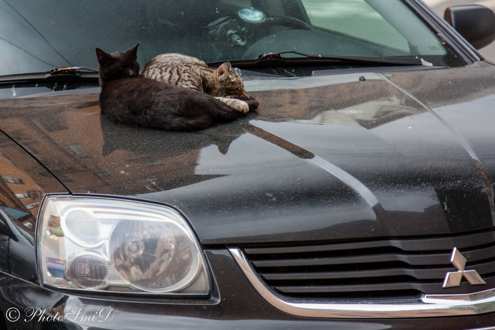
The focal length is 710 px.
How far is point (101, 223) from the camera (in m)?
1.584
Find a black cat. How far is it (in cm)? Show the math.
Location: (155, 97)
Endpoints: (100, 79), (255, 108)
Span in the image = √((255 − 100)² + (108 − 79)²) = 158 px
Real span ≈ 44.6 cm
Depth = focal length × real span ÷ span in the image = 710 × 44.6 ÷ 158 = 200.4 cm
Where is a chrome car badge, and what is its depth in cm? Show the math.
Location: (460, 272)
Endpoints: (450, 256), (472, 284)
Span in the image = √((472 − 450)² + (284 − 256)²) = 36 px
Real span ≈ 8.1 cm
Depth = focal length × real span ÷ span in the image = 710 × 8.1 ÷ 36 = 159.8 cm
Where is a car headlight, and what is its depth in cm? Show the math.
Location: (119, 248)
Endpoints: (37, 233), (205, 262)
Span in the image = √((205 − 37)² + (262 − 233)²) = 170 px
Real span ≈ 38.0 cm
Depth = focal length × real span ÷ span in the image = 710 × 38.0 ÷ 170 = 158.7 cm
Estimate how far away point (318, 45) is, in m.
2.610
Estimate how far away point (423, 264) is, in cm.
158.5
